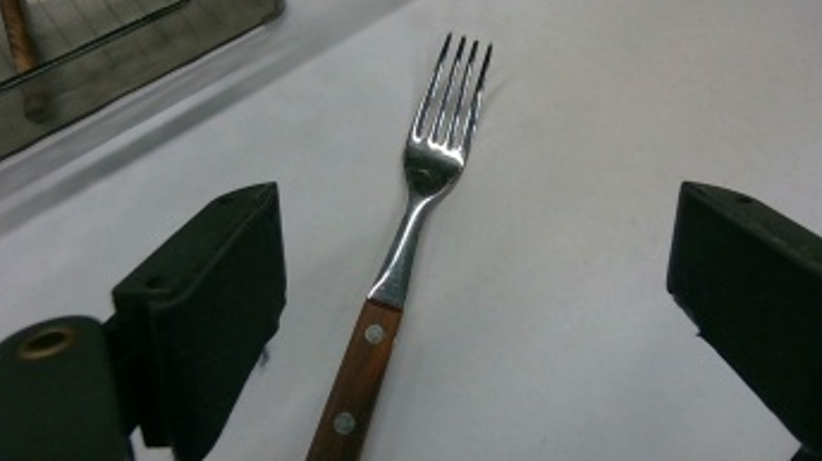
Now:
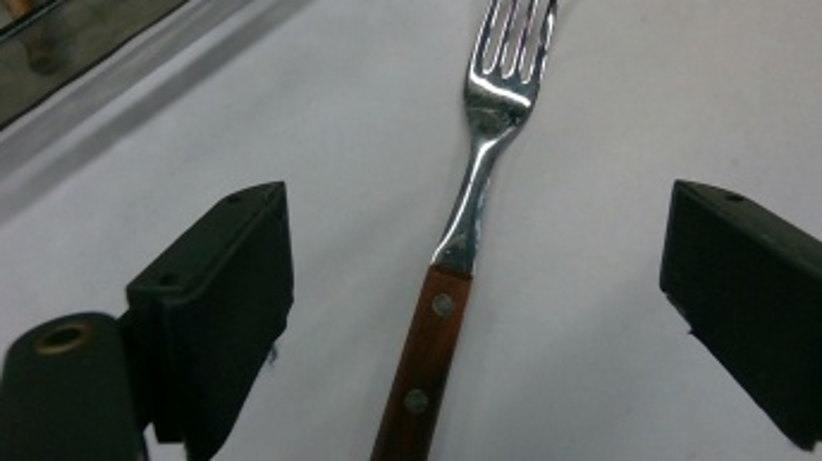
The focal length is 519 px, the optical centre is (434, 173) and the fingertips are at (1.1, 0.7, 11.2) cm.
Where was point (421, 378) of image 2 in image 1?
[351, 402]
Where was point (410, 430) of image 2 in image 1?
[337, 450]
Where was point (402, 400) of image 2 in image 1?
[332, 422]
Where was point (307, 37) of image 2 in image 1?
[272, 105]
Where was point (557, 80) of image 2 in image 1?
[483, 151]
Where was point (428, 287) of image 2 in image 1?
[363, 318]
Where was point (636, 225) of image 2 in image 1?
[551, 273]
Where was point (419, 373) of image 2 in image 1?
[349, 398]
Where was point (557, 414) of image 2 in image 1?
[479, 443]
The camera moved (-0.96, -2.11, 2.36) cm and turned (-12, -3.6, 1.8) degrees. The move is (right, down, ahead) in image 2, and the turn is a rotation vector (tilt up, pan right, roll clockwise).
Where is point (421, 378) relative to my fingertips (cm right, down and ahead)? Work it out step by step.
Match in image 1: (351, 402)
Lens distortion: small
Without the rotation = (351, 402) rotated by (12, 3.6, -1.8) degrees = (394, 282)
Shift in y = 282 - 378 = -96 px
Pixels from centre = 282 - 173 = 109 px
Depth = (focal length * move down - pixels from centre * move ahead) / shift = (519 * (-2.11) - 109 * 2.36) / (-96) = (-1095.09 - 257.24) / (-96) = -1352.33 / (-96) = 14.1 cm
Right of the camera = (x - centre x) * depth / focal length = (421 - 434) * 14.1 / 519 = -0.4 cm
Down from the camera = (y - centre y) * depth / focal length = (378 - 173) * 14.1 / 519 = 5.6 cm
Offset = (right, down, depth) - fingertips = (-0.4, 5.6, 14.1) - (1.1, 0.7, 11.2) = (-1.5, 4.9, 2.9) cm
If I closed now, would that point be between the fingertips? no
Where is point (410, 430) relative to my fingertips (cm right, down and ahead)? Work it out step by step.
Match in image 1: (337, 450)
Lens distortion: small
Without the rotation = (337, 450) rotated by (12, 3.6, -1.8) degrees = (383, 323)
Shift in y = 323 - 430 = -107 px
Pixels from centre = 323 - 173 = 150 px
Depth = (focal length * move down - pixels from centre * move ahead) / shift = (519 * (-2.11) - 150 * 2.36) / (-107) = (-1095.09 - 354) / (-107) = -1449.09 / (-107) = 13.5 cm
Right of the camera = (x - centre x) * depth / focal length = (410 - 434) * 13.5 / 519 = -0.6 cm
Down from the camera = (y - centre y) * depth / focal length = (430 - 173) * 13.5 / 519 = 6.7 cm
Offset = (right, down, depth) - fingertips = (-0.6, 6.7, 13.5) - (1.1, 0.7, 11.2) = (-1.7, 6.0, 2.3) cm
If I closed now, would that point be between the fingertips? no
